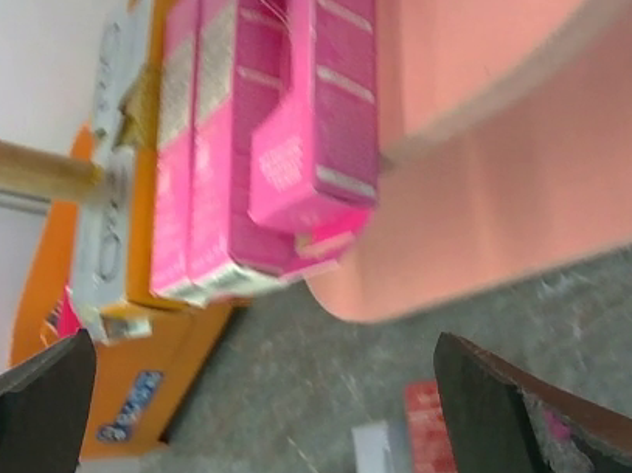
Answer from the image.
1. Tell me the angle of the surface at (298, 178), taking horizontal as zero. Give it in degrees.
2
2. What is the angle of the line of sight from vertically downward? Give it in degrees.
54
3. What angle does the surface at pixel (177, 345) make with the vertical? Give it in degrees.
6
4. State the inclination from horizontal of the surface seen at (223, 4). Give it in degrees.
1
